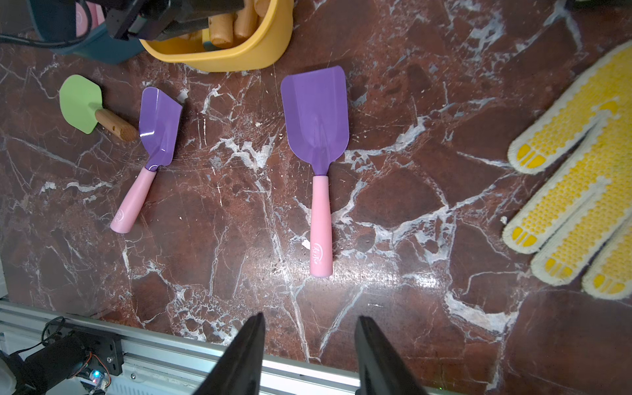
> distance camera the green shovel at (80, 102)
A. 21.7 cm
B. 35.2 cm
B. 35.2 cm
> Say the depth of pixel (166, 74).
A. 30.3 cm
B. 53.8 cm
A. 30.3 cm
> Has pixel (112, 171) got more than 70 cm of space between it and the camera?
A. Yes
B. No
B. No
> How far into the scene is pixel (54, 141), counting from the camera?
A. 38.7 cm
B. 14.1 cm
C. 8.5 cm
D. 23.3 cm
A. 38.7 cm
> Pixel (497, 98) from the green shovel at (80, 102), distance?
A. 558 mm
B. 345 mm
A. 558 mm
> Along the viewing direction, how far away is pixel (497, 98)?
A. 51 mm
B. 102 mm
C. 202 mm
C. 202 mm
